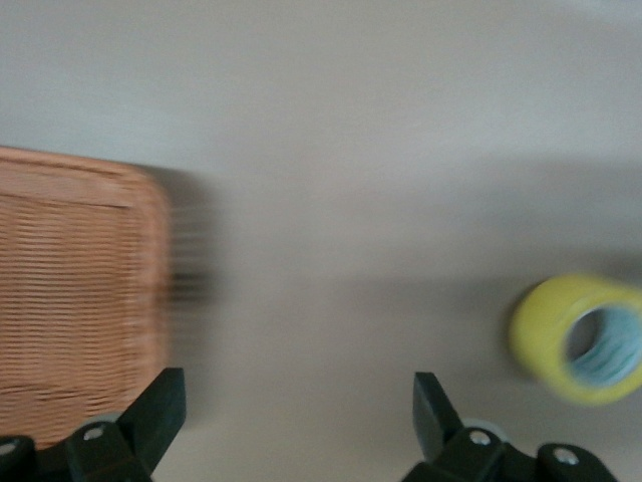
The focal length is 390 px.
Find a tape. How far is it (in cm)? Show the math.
Pixel: (605, 374)
Edge pixels: (575, 275), (575, 402)
Span in pixels = 402 - 275 = 127 px
True span ≈ 11.3 cm
Depth = focal length × true span / span in pixels = 390 × 11.3 / 127 = 34.7 cm
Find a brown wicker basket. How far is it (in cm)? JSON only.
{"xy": [83, 221], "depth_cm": 32.3}
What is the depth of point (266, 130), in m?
0.330
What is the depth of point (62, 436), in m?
0.317
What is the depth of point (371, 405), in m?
0.380
